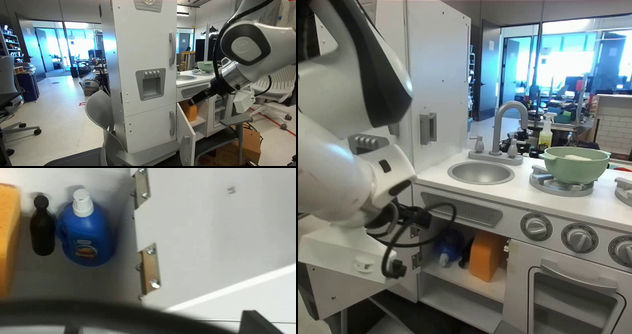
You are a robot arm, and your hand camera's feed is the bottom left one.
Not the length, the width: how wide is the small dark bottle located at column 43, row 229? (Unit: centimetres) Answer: 3.3 cm
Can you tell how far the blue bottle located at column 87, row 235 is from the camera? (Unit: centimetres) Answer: 36.2 cm
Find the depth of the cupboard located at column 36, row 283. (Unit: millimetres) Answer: 422 mm
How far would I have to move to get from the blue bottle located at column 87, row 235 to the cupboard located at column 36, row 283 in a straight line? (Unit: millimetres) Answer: 116 mm
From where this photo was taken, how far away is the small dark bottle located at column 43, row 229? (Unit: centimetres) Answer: 37.3 cm
